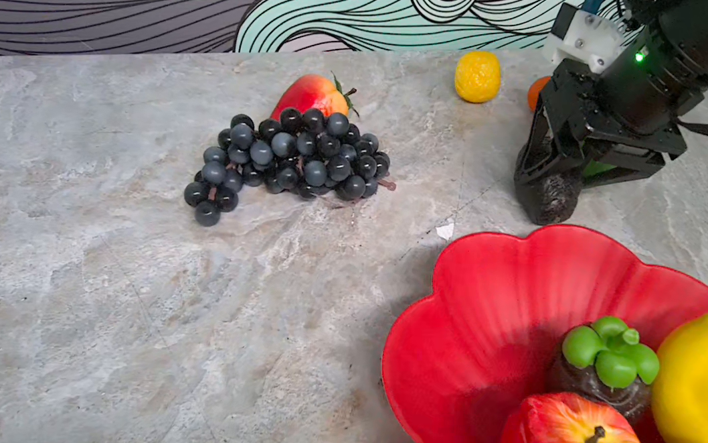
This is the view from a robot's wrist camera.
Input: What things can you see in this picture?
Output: I can see a bunch of dark grapes, several red, yellow, orange and dark purple fruits, a red scalloped bowl, a black robotic gripper and a grey stone-look surface.
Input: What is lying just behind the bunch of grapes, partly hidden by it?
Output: It is a red and orange fruit with a green, leafy stem.
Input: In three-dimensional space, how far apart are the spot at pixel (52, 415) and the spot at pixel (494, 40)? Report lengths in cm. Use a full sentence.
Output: Measured in 3D, the distance from the spot at pixel (52, 415) to the spot at pixel (494, 40) is 65.3 cm.
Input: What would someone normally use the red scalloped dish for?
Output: It is normally used for holding or serving food such as fruit.
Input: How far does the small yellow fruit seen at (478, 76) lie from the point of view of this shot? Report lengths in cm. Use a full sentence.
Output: Relative to the camera, the small yellow fruit seen at (478, 76) sits at a depth of 49.6 cm.
